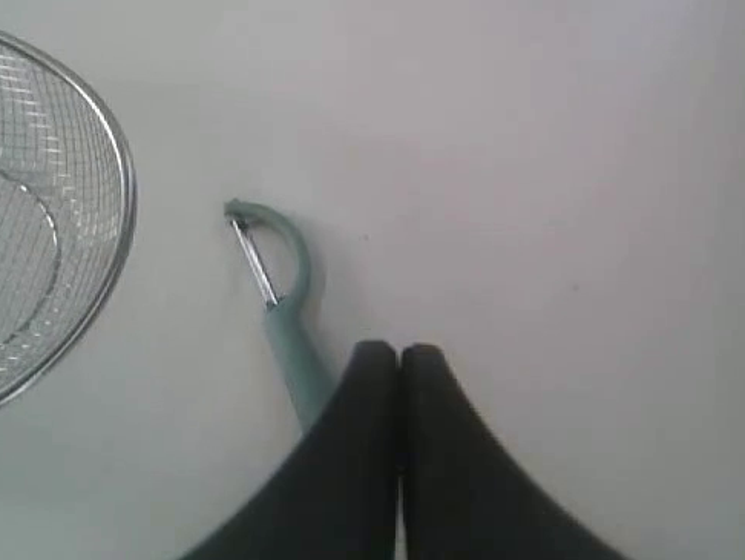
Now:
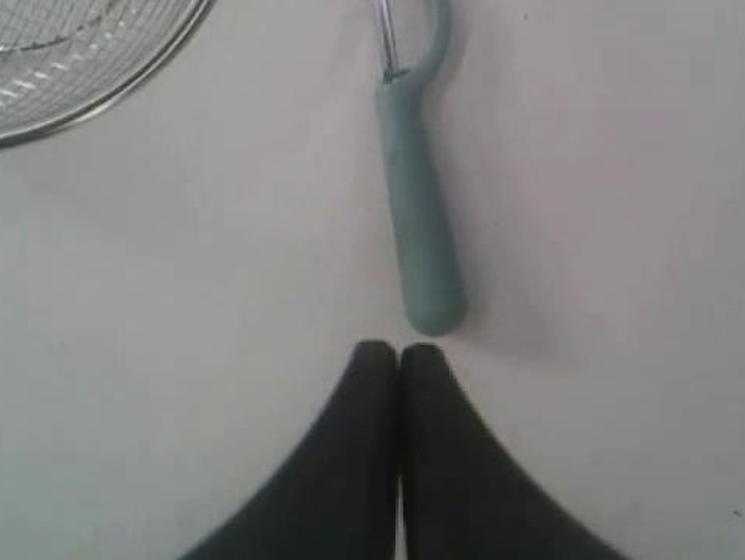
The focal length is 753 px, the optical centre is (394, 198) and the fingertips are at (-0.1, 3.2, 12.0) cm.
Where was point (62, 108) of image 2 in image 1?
out of view
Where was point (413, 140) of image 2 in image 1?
[300, 347]
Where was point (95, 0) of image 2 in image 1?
[23, 311]
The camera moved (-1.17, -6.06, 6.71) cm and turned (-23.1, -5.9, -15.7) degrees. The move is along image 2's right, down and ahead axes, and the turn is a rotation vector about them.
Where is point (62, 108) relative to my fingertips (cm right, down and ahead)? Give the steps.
Match in image 1: out of view, so can't triangulate
Estimated depth ≈ 24.0 cm
Right of the camera = (x − centre x) × depth / focal length = (62 − 394) × 24.0 / 753 = -10.6 cm
Down from the camera = (y − centre y) × depth / focal length = (108 − 198) × 24.0 / 753 = -2.9 cm
Offset = (right, down, depth) − fingertips = (-10.6, -2.9, 24.0) − (-0.1, 3.2, 12.0) = (-10.5, -6.1, 12.0) cm
Between the fingers? no
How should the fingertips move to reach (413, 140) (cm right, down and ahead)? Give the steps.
Match in image 1: (300, 347)
Lens distortion: small
Corrected for the turn = (300, 347) rotated by (23.1, 5.9, 15.7) degrees = (383, 22)
Parallax in y = 22 − 140 = -118 px
Pixels from centre = 22 − 198 = -176 px
Depth = (focal length × move down − pixels from centre × move ahead) / parallax = (753 × (-6.06) − (-176) × 6.71) / (-118) = (-4563.18 − (-1180.96)) / (-118) = -3382.22 / (-118) = 28.7 cm
Right of the camera = (x − centre x) × depth / focal length = (413 − 394) × 28.7 / 753 = 0.7 cm
Down from the camera = (y − centre y) × depth / focal length = (140 − 198) × 28.7 / 753 = -2.2 cm
Offset = (right, down, depth) − fingertips = (0.7, -2.2, 28.7) − (-0.1, 3.2, 12.0) = (0.8, -5.4, 16.7) cm
Between the fingers? no
